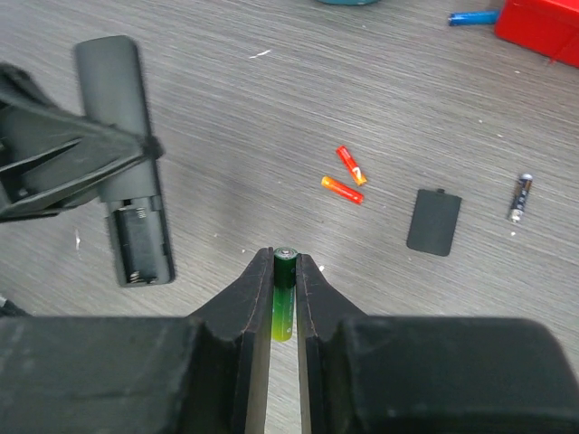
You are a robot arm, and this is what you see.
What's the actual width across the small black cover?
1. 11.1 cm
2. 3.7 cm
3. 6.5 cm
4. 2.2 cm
2.
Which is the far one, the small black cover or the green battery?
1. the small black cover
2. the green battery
1.
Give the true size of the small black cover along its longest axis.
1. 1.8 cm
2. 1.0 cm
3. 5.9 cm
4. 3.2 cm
3.
